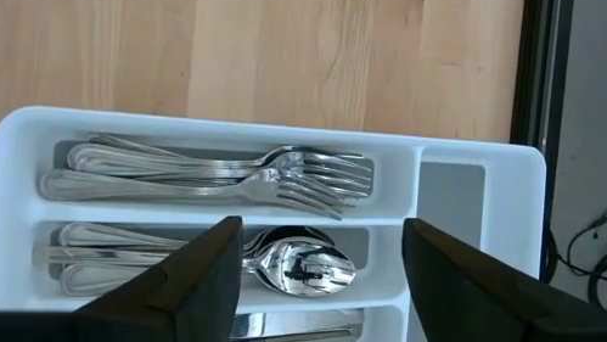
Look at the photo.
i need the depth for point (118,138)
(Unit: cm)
about 24.8 centimetres
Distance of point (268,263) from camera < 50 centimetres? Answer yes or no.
yes
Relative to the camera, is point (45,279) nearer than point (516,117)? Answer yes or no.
yes
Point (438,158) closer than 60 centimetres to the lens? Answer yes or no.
yes
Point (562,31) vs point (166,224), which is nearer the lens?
point (166,224)
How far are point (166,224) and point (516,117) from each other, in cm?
about 32.5 centimetres
